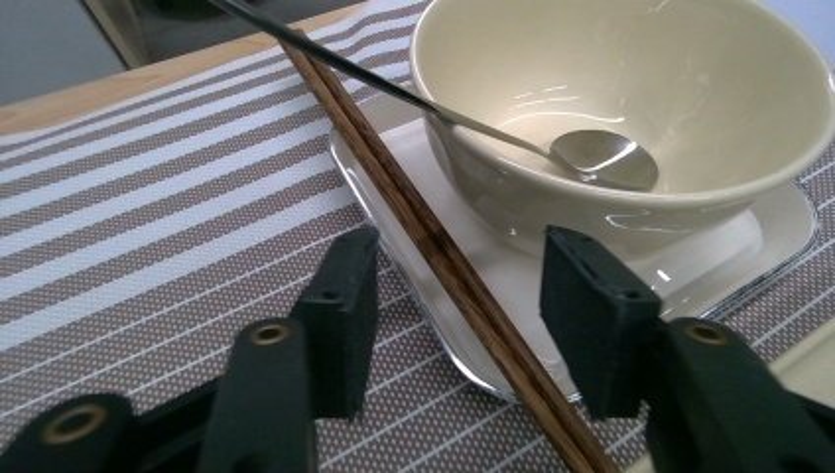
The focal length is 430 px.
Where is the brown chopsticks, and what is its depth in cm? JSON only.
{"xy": [434, 237], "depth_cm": 14.4}
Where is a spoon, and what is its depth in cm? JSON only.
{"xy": [601, 156], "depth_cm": 17.8}
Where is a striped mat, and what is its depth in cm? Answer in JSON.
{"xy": [146, 215], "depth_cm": 18.4}
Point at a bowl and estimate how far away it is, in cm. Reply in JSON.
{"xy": [631, 67], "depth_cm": 17.3}
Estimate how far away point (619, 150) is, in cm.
17.8
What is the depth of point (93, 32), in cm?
99.5
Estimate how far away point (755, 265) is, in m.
0.155
